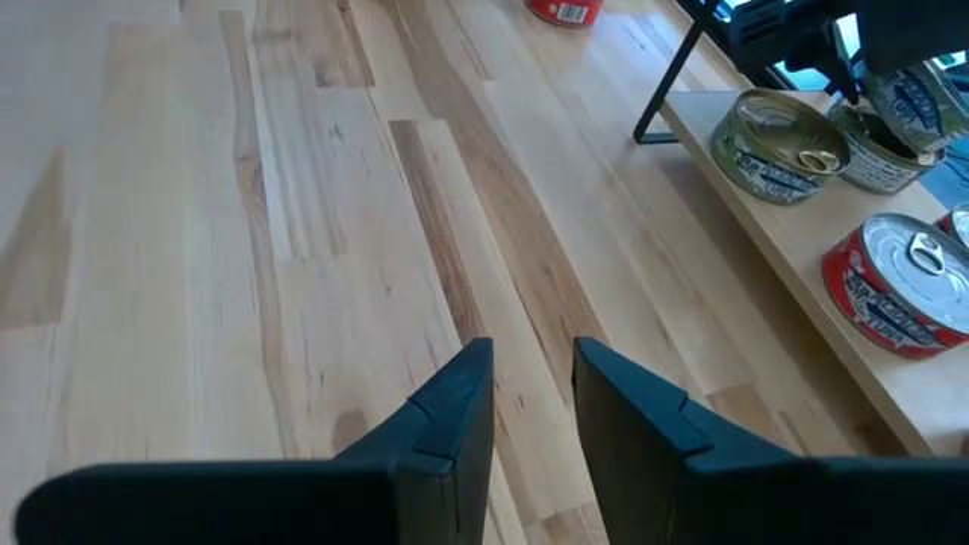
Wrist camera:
**How much distance lies between the silver-lidded can at (778, 146) and the red-sided tin at (897, 265), point to point in cm? Round it. Number only.**
10

**Edge to edge, how wide is the silver-lidded can at (778, 146) in cm? Round it. Number only.**
8

**At what distance from the camera does the red-sided tin at (897, 265) appear in cm? Round it. Number only.**
28

